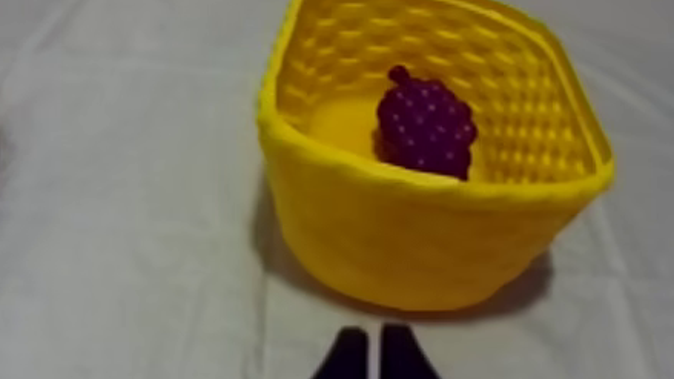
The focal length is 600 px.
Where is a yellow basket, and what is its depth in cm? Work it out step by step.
Pixel: (415, 240)
Endpoints: (261, 99), (591, 198)
Span in pixels = √((591 − 261)² + (198 − 99)²) = 345 px
Physical span ≈ 15.6 cm
Distance = focal length × physical span ÷ span in pixels = 600 × 15.6 ÷ 345 = 27.1 cm
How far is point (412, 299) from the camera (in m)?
0.307
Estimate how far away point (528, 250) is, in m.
0.291
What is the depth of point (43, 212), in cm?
31.8
